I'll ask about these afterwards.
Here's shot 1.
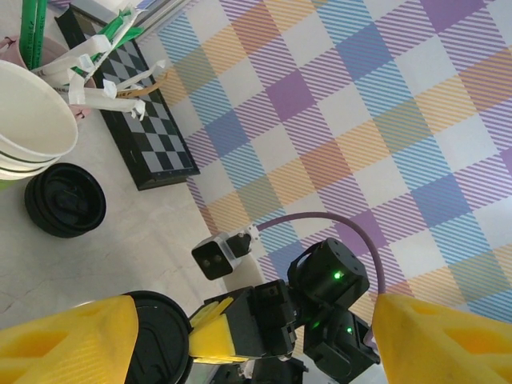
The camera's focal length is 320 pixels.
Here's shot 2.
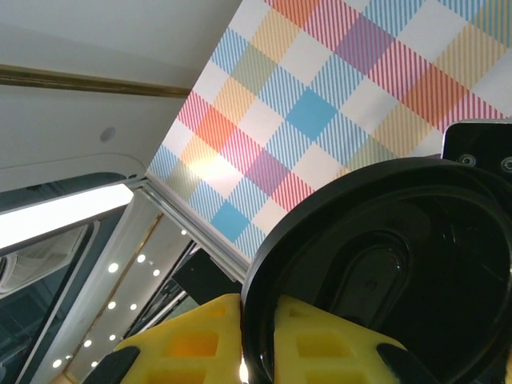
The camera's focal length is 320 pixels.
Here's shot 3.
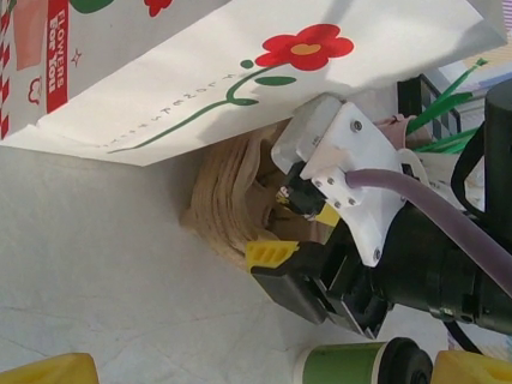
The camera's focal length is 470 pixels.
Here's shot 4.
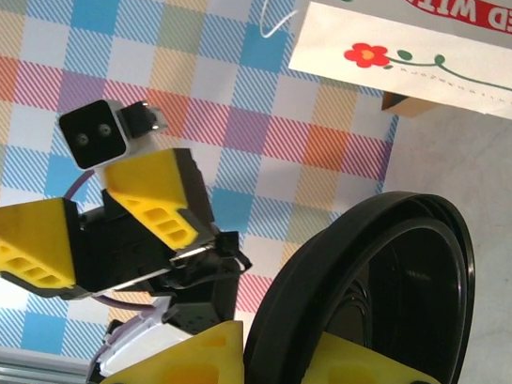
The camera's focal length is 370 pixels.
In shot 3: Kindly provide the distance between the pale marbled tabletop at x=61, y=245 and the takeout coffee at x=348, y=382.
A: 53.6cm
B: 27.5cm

B: 27.5cm

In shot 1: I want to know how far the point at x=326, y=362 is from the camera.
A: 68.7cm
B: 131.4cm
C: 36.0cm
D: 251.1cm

C: 36.0cm

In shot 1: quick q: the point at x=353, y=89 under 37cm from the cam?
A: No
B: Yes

A: No

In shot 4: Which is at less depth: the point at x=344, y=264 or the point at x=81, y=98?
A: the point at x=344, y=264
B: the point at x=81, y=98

A: the point at x=344, y=264

